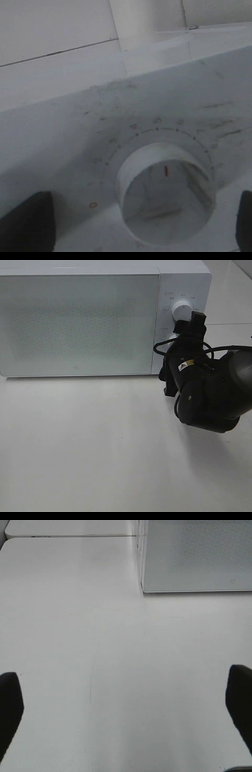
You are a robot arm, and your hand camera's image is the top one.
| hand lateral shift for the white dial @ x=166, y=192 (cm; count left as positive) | -0.8 |
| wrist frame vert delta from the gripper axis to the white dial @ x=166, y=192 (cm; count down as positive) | -1.1 |
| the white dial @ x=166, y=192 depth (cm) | 11.6 |
